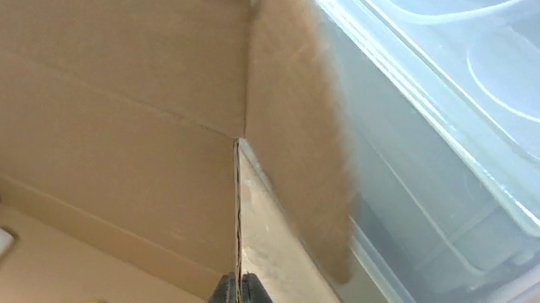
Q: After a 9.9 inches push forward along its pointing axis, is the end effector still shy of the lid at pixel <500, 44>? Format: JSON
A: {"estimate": false}
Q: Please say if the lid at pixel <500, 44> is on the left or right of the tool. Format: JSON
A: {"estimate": "right"}
